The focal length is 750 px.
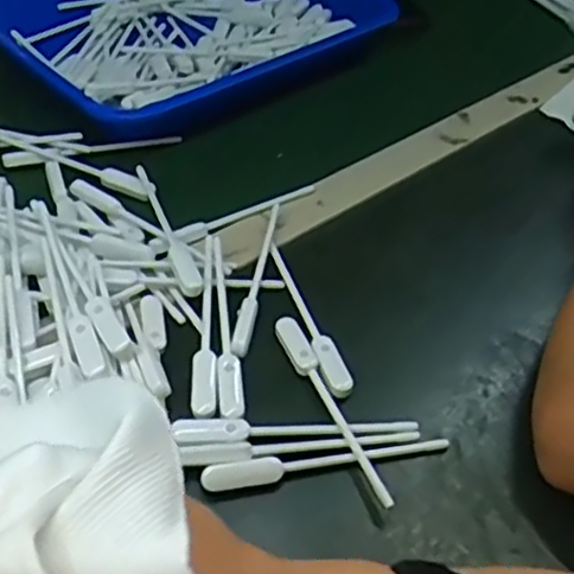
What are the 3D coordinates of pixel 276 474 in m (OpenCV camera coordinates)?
(-0.006, 0.103, 0.407)

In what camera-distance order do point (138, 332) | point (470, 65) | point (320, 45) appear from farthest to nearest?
point (470, 65), point (320, 45), point (138, 332)

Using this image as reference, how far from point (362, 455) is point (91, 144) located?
1.163 feet

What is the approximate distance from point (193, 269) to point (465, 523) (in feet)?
0.764

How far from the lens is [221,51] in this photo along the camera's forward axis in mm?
729

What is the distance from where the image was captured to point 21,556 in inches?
8.06

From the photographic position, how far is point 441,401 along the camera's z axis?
1.520 ft

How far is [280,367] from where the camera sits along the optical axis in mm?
469

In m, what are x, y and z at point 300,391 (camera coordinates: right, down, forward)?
(0.008, 0.064, 0.456)

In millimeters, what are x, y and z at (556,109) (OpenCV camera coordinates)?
(254, -167, 701)

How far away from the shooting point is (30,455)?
252mm

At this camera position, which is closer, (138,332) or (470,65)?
(138,332)

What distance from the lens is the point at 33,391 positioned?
0.414m

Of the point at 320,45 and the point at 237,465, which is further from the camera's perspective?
the point at 320,45

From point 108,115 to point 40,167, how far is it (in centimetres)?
6.8

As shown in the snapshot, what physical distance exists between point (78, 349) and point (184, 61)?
361mm

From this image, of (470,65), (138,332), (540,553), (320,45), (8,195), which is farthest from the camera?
(470,65)

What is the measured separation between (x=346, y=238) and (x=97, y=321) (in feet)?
0.673

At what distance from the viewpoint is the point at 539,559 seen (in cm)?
39.2

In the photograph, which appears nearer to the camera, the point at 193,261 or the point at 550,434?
the point at 550,434

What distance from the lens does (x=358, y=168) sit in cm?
61.7

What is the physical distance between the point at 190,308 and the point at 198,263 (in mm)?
35

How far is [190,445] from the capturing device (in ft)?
1.350
